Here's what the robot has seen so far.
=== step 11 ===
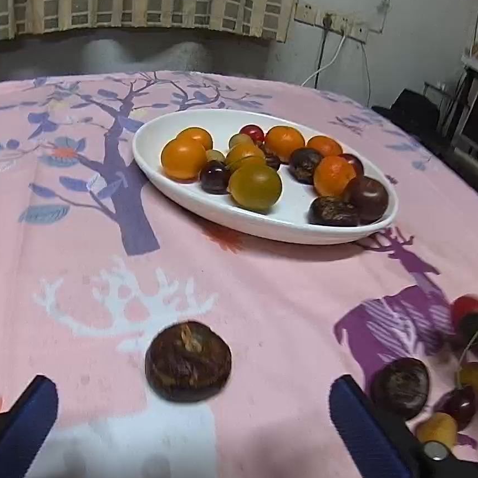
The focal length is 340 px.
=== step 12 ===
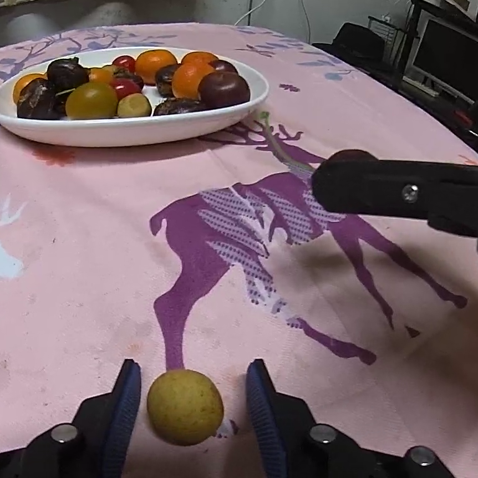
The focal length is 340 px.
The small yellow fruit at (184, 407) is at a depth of 10.5 centimeters.
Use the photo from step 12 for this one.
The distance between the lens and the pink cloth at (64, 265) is 15.8 centimeters.
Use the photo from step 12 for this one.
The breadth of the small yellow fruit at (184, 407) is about 2.6 centimeters.
